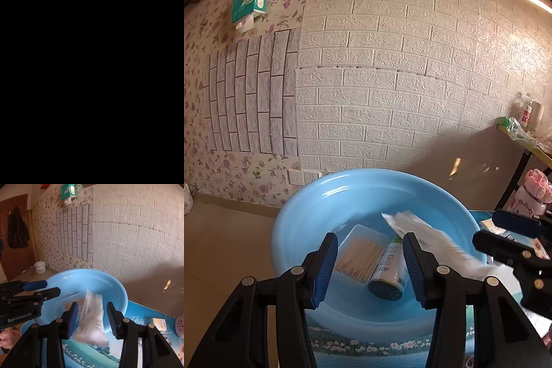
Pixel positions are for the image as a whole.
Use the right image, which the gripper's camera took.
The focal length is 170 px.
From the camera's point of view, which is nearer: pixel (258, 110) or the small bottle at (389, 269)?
The small bottle at (389, 269)
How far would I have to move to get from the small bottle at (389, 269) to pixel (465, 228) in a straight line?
0.117 m
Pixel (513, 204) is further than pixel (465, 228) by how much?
0.129 m
